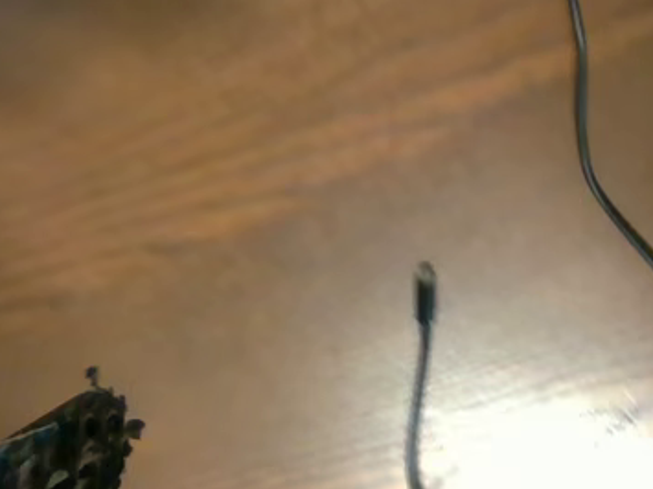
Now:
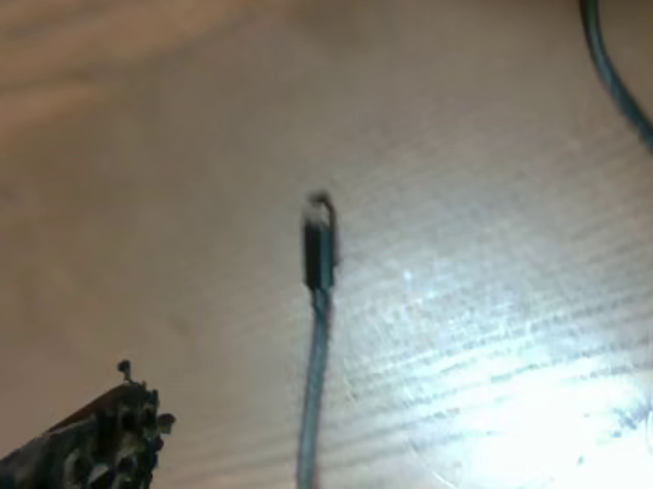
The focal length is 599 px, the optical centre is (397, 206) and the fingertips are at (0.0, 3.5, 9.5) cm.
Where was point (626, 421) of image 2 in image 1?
[625, 417]
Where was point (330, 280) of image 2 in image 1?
[431, 316]
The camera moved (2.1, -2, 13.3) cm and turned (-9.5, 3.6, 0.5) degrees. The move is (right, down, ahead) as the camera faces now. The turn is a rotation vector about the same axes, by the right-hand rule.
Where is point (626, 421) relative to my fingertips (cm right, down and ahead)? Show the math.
In image 1: (625, 417)
Lens distortion: small
Corrected for the turn = (625, 417) rotated by (9.5, -3.6, -0.5) degrees = (576, 306)
Parallax in y = 306 − 421 = -115 px
Pixels from centre = 306 − 206 = 100 px
Depth = (focal length × move down − pixels from centre × move ahead) ÷ parallax = (599 × (-2) − 100 × 13.3) ÷ (-115) = (-1198 − 1330) ÷ (-115) = -2528 ÷ (-115) = 22.0 cm
Right of the camera = (x − centre x) × depth ÷ focal length = (626 − 397) × 22.0 ÷ 599 = 8.4 cm
Down from the camera = (y − centre y) × depth ÷ focal length = (421 − 206) × 22.0 ÷ 599 = 7.9 cm
From the fingertips = (right, down, depth) − fingertips = (8.4, 7.9, 22.0) − (0.0, 3.5, 9.5) = (8.4, 4.4, 12.5) cm
Is that point where the fingertips would close? no
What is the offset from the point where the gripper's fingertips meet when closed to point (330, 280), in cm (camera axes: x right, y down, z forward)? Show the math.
In image 1: (431, 316)
Lens distortion: small
Corrected for the turn = (431, 316) rotated by (9.5, -3.6, -0.5) degrees = (394, 215)
Parallax in y = 215 − 280 = -65 px
Pixels from centre = 215 − 206 = 9 px
Depth = (focal length × move down − pixels from centre × move ahead) ÷ parallax = (599 × (-2) − 9 × 13.3) ÷ (-65) = (-1198 − 119.7) ÷ (-65) = -1317.7 ÷ (-65) = 20.3 cm
Right of the camera = (x − centre x) × depth ÷ focal length = (330 − 397) × 20.3 ÷ 599 = -2.3 cm
Down from the camera = (y − centre y) × depth ÷ focal length = (280 − 206) × 20.3 ÷ 599 = 2.5 cm
From the fingertips = (right, down, depth) − fingertips = (-2.3, 2.5, 20.3) − (0.0, 3.5, 9.5) = (-2.3, -1.0, 10.8) cm
Is that point where the fingertips would close? no
